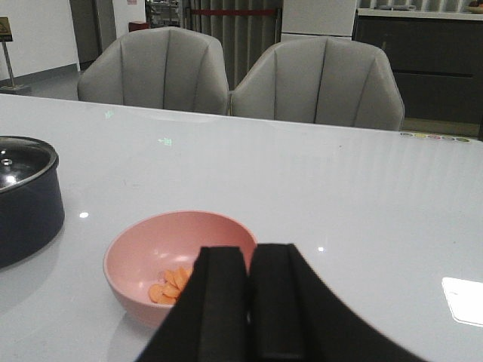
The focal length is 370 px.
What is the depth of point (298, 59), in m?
1.130
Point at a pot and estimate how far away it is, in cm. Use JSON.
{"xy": [31, 200], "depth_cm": 38.5}
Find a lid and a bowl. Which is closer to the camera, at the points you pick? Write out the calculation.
Lid: at (27, 157), depth ≈ 49.5 cm
Bowl: at (163, 241), depth ≈ 40.2 cm
Comparison: 40.2 < 49.5
Closer to the camera: bowl
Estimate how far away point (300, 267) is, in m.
0.097
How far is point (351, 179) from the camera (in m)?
0.609
